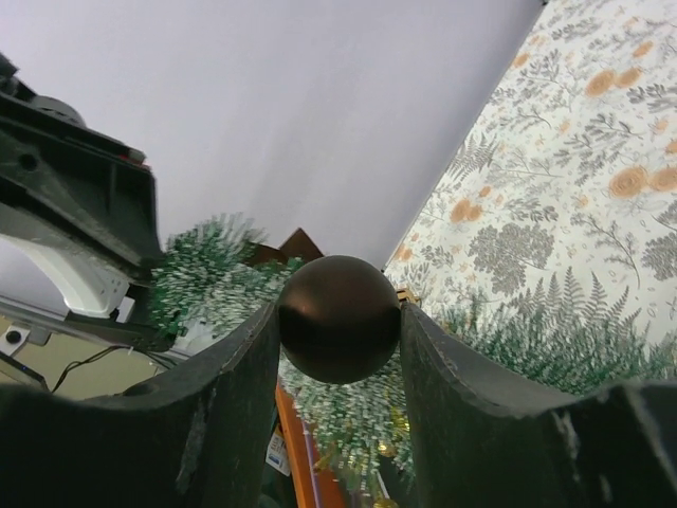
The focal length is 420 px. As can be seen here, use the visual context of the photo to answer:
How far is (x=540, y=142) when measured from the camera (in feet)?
2.002

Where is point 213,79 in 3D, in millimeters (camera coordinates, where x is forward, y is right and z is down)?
(736, -232, -319)

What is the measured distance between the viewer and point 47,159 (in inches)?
8.49

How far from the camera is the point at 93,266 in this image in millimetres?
443

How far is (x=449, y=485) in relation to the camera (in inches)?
3.10

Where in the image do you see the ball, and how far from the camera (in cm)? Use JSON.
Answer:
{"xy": [339, 319], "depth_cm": 13.4}

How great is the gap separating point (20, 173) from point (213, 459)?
202 mm

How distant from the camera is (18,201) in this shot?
0.707ft

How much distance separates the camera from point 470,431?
2.53 inches

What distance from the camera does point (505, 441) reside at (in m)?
0.052

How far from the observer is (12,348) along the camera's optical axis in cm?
76.9

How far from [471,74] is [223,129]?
0.507 m

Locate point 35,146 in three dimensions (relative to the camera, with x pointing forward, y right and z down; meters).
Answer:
(0.211, -0.158, -0.058)

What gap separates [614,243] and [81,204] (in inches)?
19.07

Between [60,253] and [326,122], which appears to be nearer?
[60,253]

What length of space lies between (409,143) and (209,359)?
0.830 m

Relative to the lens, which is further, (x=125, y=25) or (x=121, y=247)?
(x=125, y=25)

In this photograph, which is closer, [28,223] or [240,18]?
[28,223]
